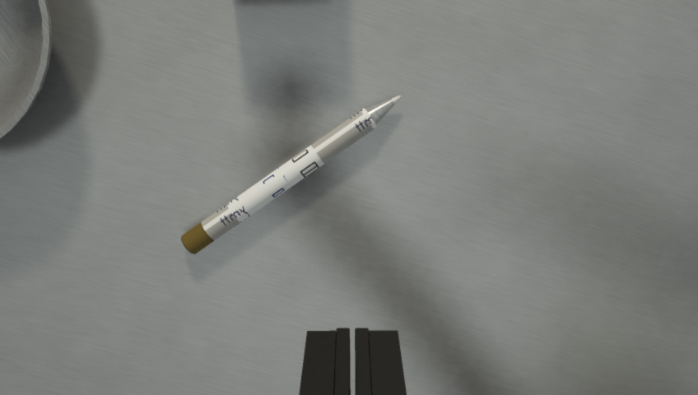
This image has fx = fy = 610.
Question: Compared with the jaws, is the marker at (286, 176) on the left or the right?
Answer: Left

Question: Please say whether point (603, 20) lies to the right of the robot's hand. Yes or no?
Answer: Yes

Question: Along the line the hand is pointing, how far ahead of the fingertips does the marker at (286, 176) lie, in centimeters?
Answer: ~22.4cm

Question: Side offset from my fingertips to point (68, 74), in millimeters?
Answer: Left: 152mm

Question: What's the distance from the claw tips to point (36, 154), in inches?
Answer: ~11.2in

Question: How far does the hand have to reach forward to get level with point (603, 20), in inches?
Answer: ~10.6in

